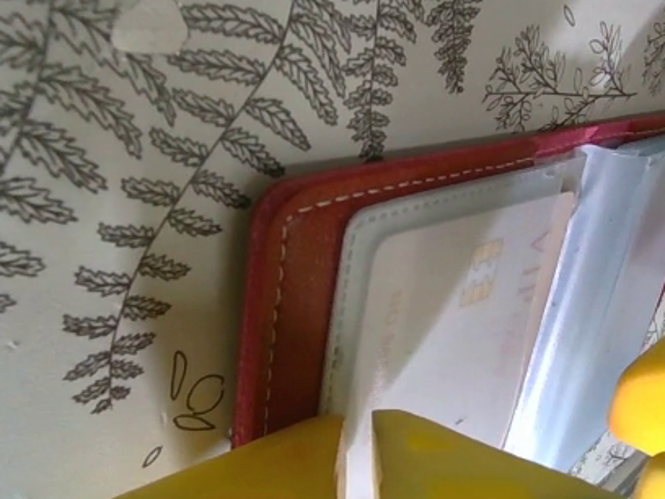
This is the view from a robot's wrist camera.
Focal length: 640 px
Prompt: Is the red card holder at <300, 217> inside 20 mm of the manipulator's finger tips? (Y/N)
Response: N

